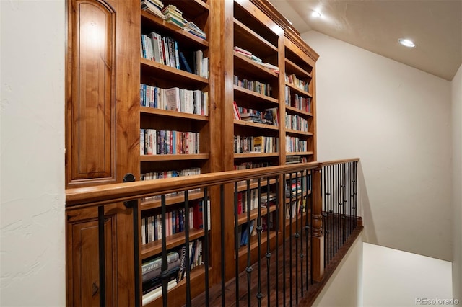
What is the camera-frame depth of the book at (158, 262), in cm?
155.8
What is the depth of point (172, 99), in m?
1.708
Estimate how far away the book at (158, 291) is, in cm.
148.7
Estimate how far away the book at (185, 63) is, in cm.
180.4
